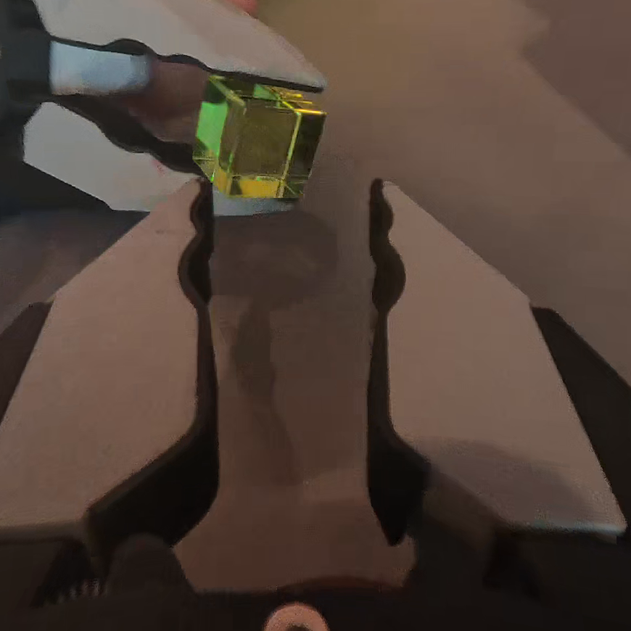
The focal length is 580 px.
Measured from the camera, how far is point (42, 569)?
2.42 inches

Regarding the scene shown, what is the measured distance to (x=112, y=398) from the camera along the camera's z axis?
7.8 centimetres

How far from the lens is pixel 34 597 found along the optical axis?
6.0 centimetres

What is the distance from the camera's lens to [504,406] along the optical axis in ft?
0.26

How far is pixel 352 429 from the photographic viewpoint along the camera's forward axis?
0.19m
